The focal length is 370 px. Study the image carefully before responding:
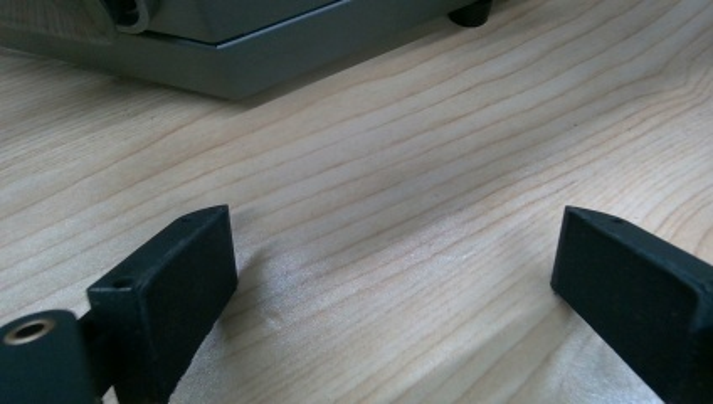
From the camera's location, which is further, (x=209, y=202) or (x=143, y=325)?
(x=209, y=202)

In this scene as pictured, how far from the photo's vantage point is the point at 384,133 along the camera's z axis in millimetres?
156

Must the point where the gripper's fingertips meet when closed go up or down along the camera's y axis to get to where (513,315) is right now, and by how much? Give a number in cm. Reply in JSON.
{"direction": "down", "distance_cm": 3.0}

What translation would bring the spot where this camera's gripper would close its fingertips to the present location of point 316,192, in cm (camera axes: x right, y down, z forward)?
(-2.5, -1.1, 2.5)

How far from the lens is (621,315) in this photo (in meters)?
0.07

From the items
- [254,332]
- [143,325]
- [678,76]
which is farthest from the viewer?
[678,76]

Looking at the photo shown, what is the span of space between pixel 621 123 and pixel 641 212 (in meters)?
0.05

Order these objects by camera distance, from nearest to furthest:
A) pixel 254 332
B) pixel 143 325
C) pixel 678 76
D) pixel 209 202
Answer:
1. pixel 143 325
2. pixel 254 332
3. pixel 209 202
4. pixel 678 76

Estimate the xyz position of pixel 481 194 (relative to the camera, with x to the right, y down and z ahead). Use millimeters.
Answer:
(49, -3, 143)

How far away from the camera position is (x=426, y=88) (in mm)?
172

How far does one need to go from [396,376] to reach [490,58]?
0.16m

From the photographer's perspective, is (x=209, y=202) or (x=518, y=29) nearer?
(x=209, y=202)

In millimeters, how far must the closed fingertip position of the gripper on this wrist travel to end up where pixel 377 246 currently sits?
17

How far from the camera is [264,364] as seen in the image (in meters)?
0.10

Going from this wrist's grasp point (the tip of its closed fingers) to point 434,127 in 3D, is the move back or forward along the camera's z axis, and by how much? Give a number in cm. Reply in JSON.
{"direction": "forward", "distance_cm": 4.6}

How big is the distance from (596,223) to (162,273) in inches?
3.51

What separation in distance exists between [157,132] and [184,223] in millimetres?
83

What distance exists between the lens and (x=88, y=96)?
156mm

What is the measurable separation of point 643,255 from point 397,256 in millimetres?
72

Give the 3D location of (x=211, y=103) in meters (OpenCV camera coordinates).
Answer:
(-0.063, -0.043, 0.158)

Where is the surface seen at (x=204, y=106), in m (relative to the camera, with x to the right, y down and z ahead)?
(-0.066, -0.041, 0.156)

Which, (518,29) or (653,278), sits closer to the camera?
(653,278)

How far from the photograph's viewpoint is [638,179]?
0.15 m

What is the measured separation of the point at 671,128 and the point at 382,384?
172 millimetres

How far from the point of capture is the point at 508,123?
0.16 m

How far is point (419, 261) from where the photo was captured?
0.413 ft

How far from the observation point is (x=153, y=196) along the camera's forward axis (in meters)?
0.13
